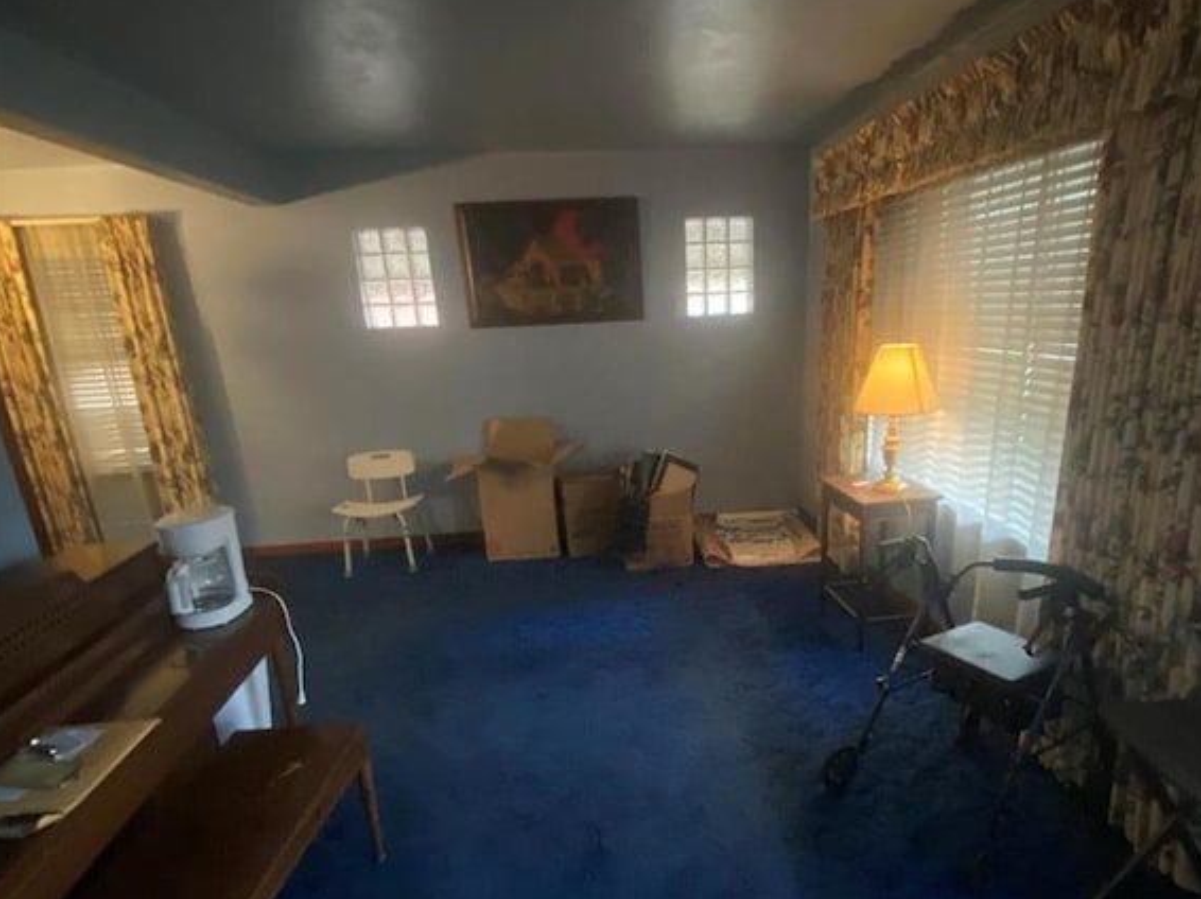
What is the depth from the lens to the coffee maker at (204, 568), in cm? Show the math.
Opposite edges: (192, 509), (217, 628)
Real size parallel to the image plane ≈ 34.5 cm
Apparent size = √((217 − 192)² + (628 − 509)²) = 122 px
Focal length ≈ 710 px
Distance = focal length × real size ÷ apparent size = 710 × 34.5 ÷ 122 = 200.8 cm
